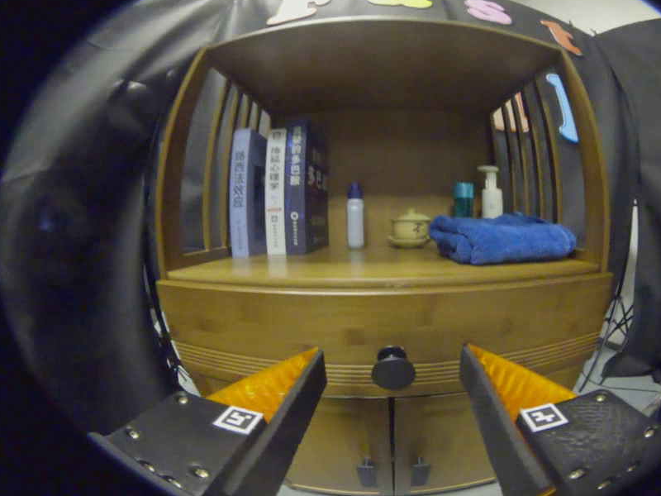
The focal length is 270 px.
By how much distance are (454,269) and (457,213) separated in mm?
272

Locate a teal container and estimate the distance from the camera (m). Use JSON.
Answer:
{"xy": [463, 199], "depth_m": 0.465}

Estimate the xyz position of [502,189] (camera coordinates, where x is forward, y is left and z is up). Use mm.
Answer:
(477, -357, 147)

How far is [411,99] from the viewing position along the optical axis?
1.619 ft

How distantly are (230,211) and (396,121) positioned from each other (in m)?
0.425

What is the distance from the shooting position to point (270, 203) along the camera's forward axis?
448 millimetres

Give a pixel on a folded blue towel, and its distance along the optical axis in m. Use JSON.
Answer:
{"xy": [502, 239], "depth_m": 0.260}

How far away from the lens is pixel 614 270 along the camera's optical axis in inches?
20.39

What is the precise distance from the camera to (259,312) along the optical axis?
253 millimetres

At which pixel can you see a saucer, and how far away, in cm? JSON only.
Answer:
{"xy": [410, 228], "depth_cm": 45.7}

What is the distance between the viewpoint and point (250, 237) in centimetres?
44.5

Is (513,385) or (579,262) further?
(579,262)

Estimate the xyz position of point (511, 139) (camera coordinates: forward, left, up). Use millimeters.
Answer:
(417, -350, 262)

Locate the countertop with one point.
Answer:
[324, 268]

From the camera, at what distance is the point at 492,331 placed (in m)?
0.215

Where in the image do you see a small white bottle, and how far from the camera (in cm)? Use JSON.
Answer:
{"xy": [355, 216], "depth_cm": 48.4}

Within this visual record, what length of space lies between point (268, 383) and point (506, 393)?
10.6 centimetres

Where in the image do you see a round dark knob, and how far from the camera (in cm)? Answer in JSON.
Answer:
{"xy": [393, 369], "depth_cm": 19.2}

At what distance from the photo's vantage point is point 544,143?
0.318m

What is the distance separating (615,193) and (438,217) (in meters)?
0.741

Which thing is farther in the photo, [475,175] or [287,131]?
[475,175]

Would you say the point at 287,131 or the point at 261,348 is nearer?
the point at 261,348

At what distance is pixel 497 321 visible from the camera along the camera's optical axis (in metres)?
0.213
